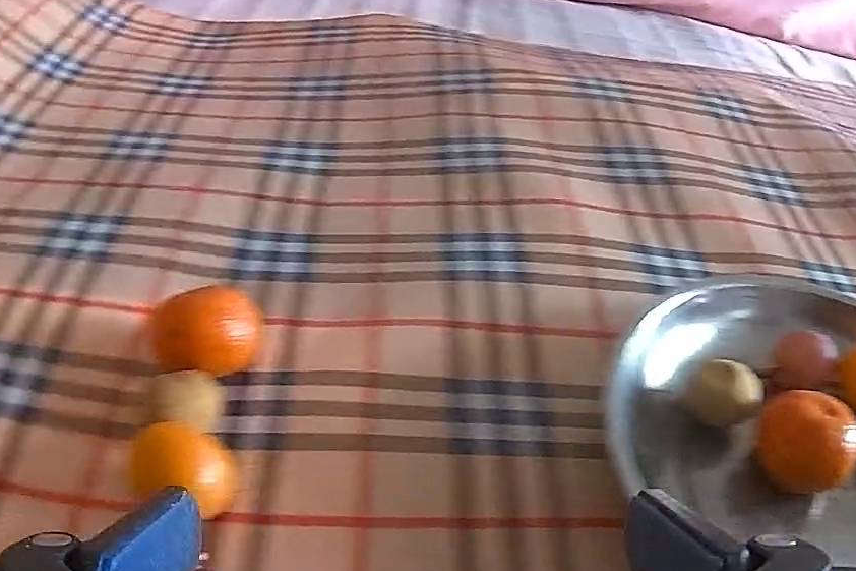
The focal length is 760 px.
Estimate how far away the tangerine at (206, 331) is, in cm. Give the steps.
True size: about 4.3 cm
Edges: (150, 331), (262, 331)
Size in pixels = 262 - 150 = 112 px
Depth = focal length * true size / size in pixels = 760 * 4.3 / 112 = 29.2 cm
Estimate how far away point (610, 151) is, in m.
0.45
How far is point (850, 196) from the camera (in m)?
0.44
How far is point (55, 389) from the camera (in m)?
0.28
